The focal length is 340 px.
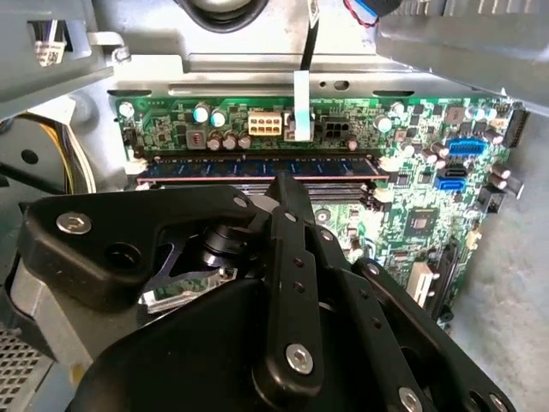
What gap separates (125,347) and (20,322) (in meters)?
0.032

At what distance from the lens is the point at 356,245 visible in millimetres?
246

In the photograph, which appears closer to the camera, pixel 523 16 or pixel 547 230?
pixel 523 16

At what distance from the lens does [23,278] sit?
0.067 m

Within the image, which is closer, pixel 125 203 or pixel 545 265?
pixel 125 203

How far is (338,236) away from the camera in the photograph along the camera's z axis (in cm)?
24.5

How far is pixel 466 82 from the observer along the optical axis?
0.114 m

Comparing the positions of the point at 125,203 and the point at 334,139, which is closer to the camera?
the point at 125,203

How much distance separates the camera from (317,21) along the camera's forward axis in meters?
0.179

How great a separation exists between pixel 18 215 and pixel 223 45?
184 millimetres

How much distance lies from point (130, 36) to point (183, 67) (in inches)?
1.26

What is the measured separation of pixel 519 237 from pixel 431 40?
156 mm

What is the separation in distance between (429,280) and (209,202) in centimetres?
20.8

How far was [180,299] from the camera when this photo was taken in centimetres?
24.8

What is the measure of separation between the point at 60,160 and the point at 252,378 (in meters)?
0.213

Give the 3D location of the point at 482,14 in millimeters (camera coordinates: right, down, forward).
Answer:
(64, -58, 103)

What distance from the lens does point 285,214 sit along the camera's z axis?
122 mm

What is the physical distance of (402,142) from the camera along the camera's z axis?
0.697 ft

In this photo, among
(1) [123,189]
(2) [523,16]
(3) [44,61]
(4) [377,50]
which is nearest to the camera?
(2) [523,16]

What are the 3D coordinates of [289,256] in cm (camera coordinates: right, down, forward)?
(0.4, 1.4, 9.2)

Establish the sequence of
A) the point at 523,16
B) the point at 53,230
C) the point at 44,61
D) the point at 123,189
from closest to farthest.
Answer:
the point at 53,230
the point at 523,16
the point at 44,61
the point at 123,189

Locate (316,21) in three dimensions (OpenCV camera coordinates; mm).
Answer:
(23, -98, 179)

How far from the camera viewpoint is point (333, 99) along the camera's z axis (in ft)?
0.649
